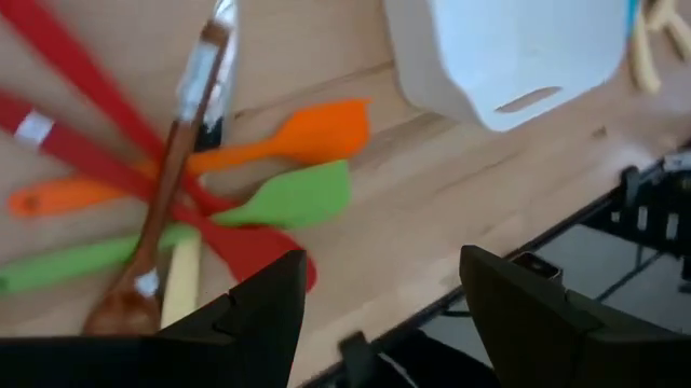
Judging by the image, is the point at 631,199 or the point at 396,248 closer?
the point at 396,248

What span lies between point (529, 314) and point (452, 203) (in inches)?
10.20

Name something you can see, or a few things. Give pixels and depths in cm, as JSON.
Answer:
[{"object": "brown spoon", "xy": [162, 205], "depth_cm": 18.8}]

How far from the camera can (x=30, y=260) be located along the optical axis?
19.2 centimetres

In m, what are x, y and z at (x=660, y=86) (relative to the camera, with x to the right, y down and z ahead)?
(0.381, -0.136, 0.423)

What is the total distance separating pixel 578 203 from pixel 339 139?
334 millimetres

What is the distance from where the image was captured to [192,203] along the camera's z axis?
0.686 ft

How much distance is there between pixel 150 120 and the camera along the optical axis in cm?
19.8

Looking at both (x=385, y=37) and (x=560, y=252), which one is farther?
(x=560, y=252)

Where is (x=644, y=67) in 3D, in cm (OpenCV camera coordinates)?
(32.2, -14.2, 37.7)

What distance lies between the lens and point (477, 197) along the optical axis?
1.101 ft

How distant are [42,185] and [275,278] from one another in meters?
0.18

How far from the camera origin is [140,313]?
0.22m

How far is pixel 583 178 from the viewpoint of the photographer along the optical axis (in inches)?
16.01

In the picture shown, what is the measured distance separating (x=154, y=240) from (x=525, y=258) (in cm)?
34.8

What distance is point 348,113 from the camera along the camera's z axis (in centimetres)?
24.0

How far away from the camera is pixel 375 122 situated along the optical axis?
262 mm

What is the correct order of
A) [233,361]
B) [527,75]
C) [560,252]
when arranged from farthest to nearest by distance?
[560,252] → [527,75] → [233,361]
